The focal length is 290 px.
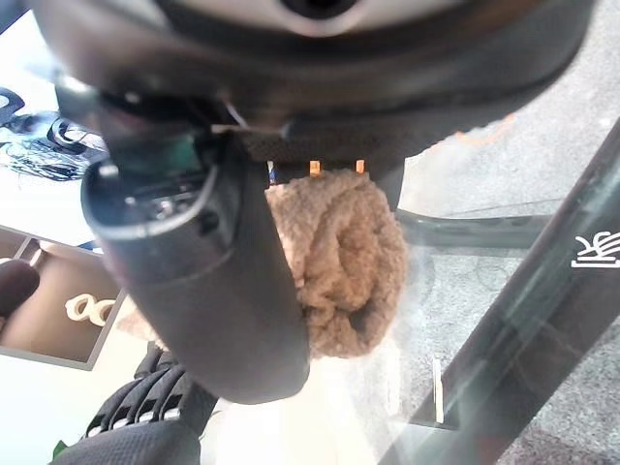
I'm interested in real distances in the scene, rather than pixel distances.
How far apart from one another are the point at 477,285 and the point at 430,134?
647 millimetres

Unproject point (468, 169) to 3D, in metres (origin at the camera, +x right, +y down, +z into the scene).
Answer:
(0.428, -0.192, 0.775)

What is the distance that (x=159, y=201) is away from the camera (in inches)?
2.06

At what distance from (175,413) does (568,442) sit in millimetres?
535

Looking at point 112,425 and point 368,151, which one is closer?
point 368,151

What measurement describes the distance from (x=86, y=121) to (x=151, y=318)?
3.9 centimetres

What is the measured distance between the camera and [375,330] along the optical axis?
0.268 ft

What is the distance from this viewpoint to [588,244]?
166 millimetres

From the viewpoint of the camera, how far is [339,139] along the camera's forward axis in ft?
0.202

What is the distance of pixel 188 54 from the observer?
1.71 inches

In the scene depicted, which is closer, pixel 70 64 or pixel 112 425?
pixel 70 64

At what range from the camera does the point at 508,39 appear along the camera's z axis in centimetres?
4.2

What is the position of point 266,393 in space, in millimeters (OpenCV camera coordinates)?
(-12, 43, 82)

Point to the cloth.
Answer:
[343,262]

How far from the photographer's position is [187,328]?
0.062m

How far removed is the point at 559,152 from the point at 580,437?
498 mm

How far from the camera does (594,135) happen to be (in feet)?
1.723

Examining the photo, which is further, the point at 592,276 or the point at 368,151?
the point at 592,276
